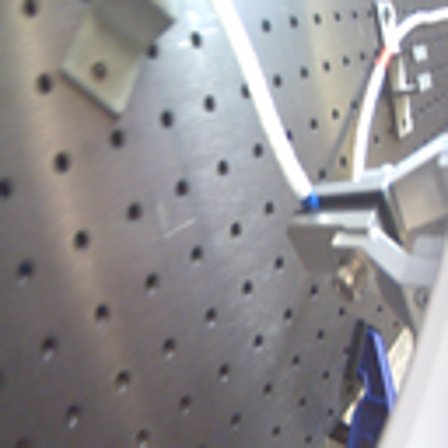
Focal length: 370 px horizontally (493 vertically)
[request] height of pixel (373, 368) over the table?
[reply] about 0.017 m
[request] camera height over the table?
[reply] about 0.145 m
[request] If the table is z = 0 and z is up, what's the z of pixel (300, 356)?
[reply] about 0.000 m
